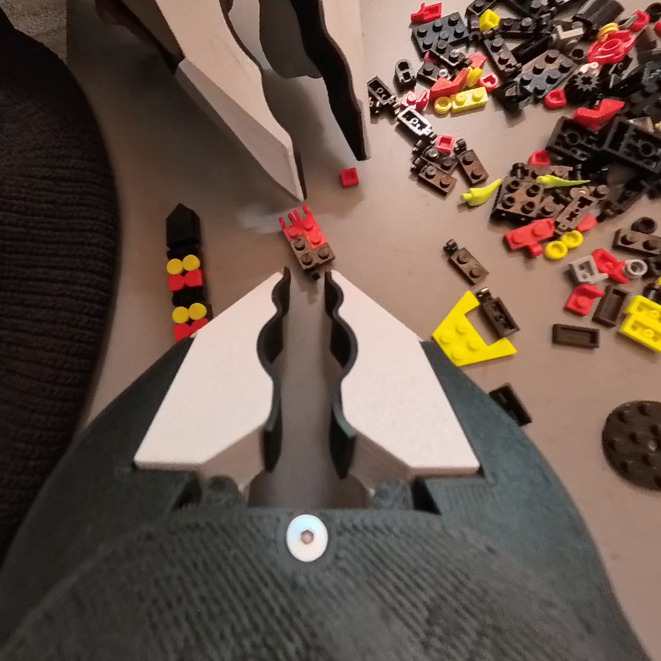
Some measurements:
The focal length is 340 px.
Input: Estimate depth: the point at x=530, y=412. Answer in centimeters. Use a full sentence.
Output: From where the picture was taken, the point at x=530, y=412 is about 14.7 cm away.
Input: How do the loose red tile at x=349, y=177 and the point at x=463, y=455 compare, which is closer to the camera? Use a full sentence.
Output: Looking at the loose red tile at x=349, y=177 and the point at x=463, y=455, what sits nearer the lens is the point at x=463, y=455.
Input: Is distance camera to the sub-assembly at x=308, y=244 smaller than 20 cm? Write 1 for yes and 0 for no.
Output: 1
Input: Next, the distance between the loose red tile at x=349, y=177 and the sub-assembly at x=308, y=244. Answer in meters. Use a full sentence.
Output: The direct distance between the loose red tile at x=349, y=177 and the sub-assembly at x=308, y=244 works out to 0.041 m.
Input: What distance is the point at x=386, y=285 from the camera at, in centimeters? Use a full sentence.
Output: The estimated depth of the point at x=386, y=285 from the camera is 15.8 cm.
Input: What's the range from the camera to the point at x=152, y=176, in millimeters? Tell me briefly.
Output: The depth of the point at x=152, y=176 is 174 mm.
